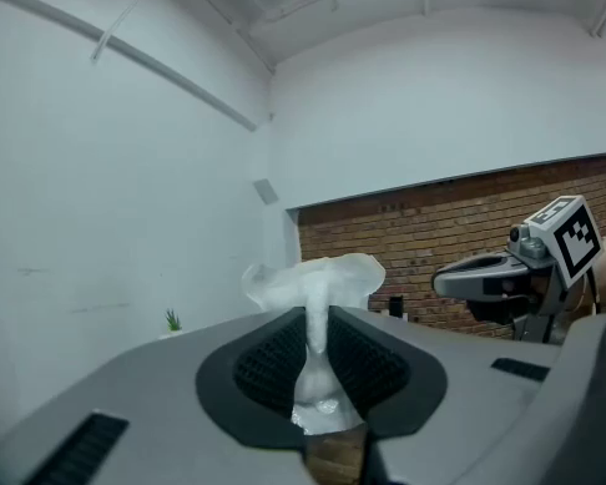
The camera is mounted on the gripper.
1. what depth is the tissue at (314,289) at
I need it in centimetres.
The tissue at (314,289) sits about 12.1 centimetres away.
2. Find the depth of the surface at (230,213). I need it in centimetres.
Approximately 138.3 centimetres.
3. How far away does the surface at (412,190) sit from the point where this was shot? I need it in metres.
Roughly 1.358 metres from the viewpoint.
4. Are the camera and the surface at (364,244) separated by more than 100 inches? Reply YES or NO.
NO
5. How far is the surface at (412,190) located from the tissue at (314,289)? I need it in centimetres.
I get 158.7 centimetres.
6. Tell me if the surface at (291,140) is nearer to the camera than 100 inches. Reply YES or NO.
YES
